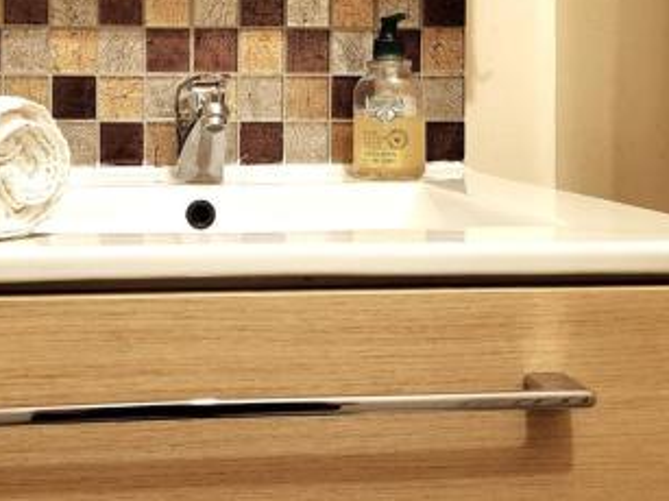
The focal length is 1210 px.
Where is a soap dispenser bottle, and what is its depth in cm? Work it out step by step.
Pixel: (388, 112)
Endpoints: (388, 16), (388, 177)
Span in the image = 177 - 16 = 161 px
Real span ≈ 16.9 cm
Distance from the camera = focal length × real span / span in the image = 1210 × 16.9 / 161 = 127.0 cm
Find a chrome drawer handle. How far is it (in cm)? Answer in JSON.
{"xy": [310, 406], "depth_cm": 81.5}
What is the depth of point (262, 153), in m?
1.340
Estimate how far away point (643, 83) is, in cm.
125.6
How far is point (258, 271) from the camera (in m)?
0.830
